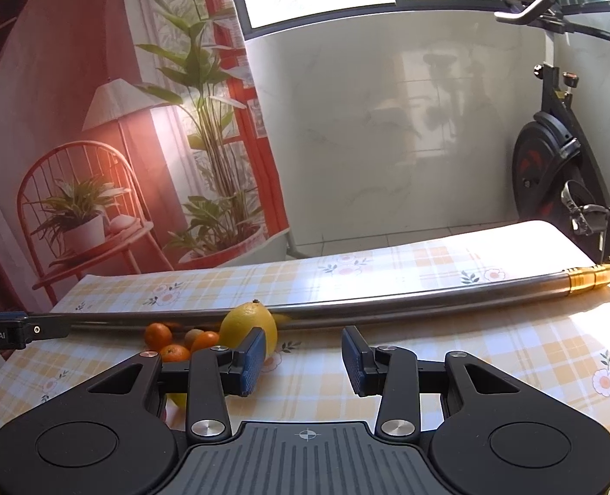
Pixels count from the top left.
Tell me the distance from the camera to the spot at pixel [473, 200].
1.312 m
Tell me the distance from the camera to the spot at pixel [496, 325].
0.266 m
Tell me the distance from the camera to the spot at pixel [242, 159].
1.086 m
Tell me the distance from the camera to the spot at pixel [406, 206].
1.381 m
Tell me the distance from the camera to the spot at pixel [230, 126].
1.027 m
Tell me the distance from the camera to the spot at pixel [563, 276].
0.257 m
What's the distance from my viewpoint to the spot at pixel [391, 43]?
1.051 m
